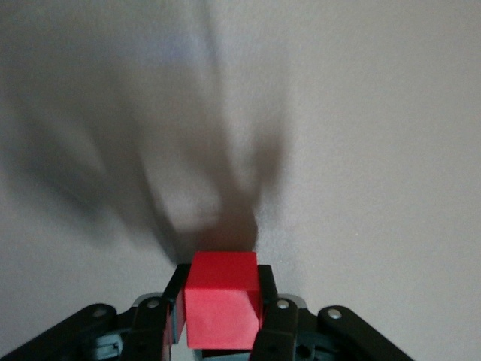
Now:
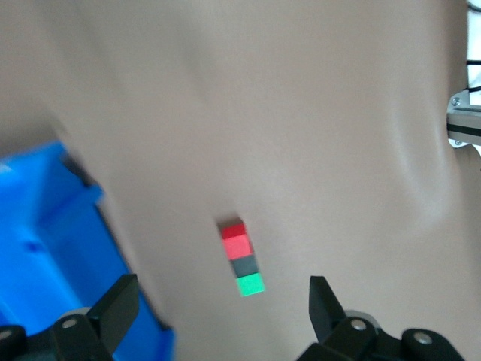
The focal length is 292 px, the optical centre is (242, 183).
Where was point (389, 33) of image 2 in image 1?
out of view
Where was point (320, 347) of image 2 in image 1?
on the gripper
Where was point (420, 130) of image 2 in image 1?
out of view
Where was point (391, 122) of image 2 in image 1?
out of view
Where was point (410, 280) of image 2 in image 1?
out of view
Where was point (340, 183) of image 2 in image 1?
out of view
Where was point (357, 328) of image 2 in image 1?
on the gripper
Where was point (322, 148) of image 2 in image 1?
out of view
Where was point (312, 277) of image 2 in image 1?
on the gripper
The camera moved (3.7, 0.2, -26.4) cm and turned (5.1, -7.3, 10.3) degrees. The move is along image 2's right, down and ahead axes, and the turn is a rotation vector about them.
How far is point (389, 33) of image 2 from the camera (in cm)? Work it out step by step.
Same point in image 1: out of view, so can't triangulate
Depth ≈ 35.7 cm
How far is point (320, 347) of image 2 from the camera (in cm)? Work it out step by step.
Same point in image 1: it moves with the camera, so can't triangulate
Depth ≈ 8.6 cm
